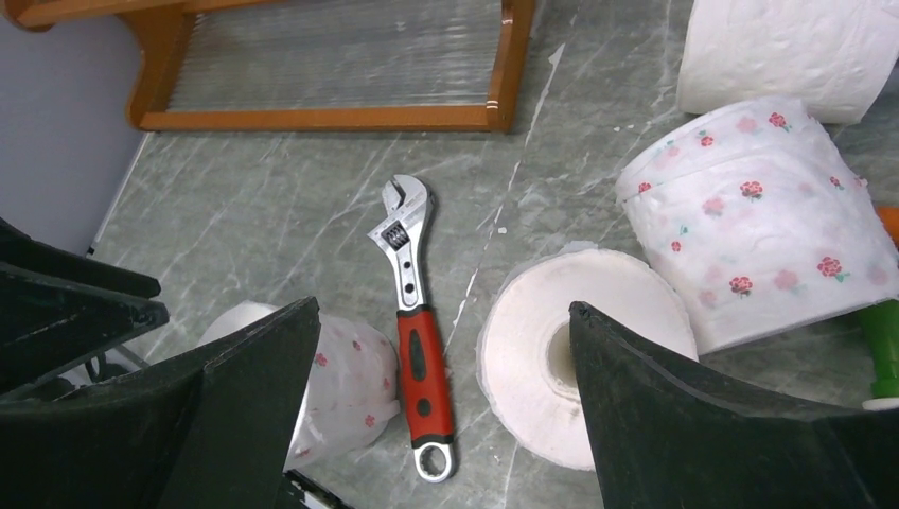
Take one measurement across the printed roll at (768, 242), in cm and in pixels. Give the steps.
Real size ≈ 11.5 cm
Edge pixels: (703, 115), (809, 322)
Size in pixels = sqrt((809 - 703)^2 + (322 - 115)^2) = 233 px
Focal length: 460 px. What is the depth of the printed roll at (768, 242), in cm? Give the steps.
Depth = focal length * real size / size in pixels = 460 * 11.5 / 233 = 22.7 cm
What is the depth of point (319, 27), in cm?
52.6
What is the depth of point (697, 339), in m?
0.24
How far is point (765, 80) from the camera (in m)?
0.27
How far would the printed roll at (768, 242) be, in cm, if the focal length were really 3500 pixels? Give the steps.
Depth = focal length * real size / size in pixels = 3500 * 11.5 / 233 = 172.7 cm
